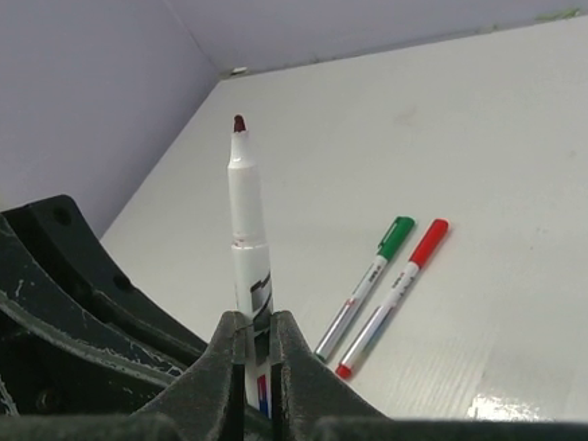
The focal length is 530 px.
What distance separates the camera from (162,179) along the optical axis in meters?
0.715

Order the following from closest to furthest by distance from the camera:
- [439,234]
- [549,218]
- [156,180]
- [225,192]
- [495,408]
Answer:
[495,408]
[549,218]
[439,234]
[225,192]
[156,180]

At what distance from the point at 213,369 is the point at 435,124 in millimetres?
447

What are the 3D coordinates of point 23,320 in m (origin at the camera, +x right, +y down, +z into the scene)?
(-0.077, 0.028, 0.143)

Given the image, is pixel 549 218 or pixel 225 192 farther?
pixel 225 192

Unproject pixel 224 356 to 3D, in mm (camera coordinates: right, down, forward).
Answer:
(-14, 28, 105)

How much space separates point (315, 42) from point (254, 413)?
66.0 cm

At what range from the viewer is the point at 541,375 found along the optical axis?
0.304 m

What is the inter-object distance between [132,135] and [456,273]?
54.3cm

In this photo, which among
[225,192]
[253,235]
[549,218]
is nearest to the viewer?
[253,235]

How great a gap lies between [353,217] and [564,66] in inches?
8.56

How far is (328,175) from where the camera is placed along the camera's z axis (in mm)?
533

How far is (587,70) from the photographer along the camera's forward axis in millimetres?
452

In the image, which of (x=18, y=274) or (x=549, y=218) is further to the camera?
(x=549, y=218)

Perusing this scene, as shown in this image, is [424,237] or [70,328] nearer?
[70,328]

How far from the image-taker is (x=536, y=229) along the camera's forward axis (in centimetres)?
37.3

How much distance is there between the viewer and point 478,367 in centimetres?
32.5

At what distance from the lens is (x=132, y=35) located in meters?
0.755

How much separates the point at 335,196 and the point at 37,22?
1.472ft

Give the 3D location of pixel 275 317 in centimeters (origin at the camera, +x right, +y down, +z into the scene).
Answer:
(-0.5, 2.5, 13.5)

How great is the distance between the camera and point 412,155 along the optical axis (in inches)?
19.33

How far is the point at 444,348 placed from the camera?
0.345 meters

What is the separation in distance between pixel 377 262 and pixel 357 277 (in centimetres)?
2.2
